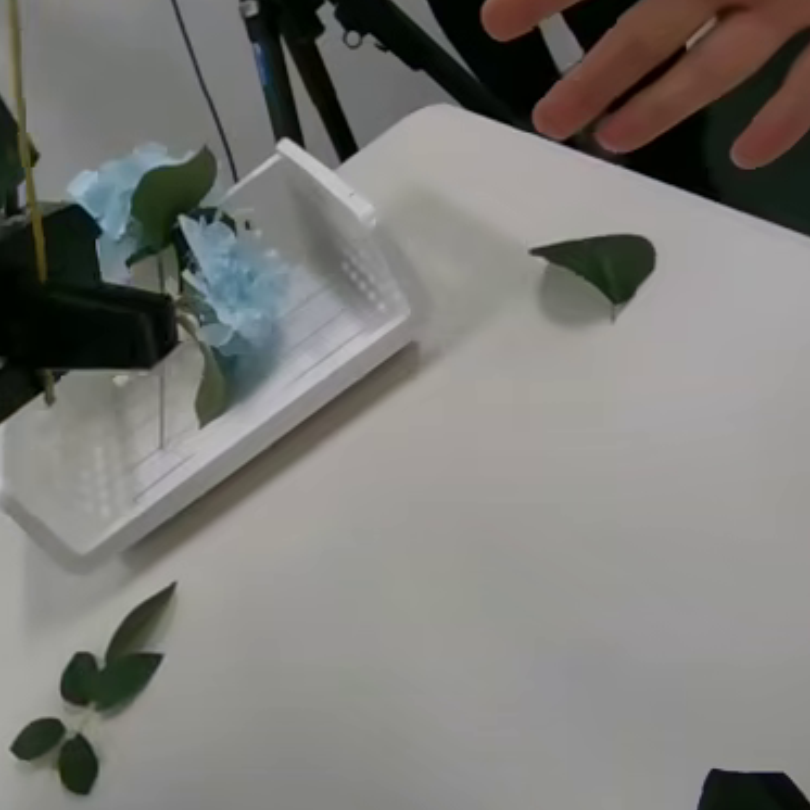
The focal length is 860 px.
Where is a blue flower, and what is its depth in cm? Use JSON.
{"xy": [244, 292], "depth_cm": 74.5}
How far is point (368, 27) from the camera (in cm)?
109.3
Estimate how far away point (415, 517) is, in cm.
55.8
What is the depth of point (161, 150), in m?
0.755
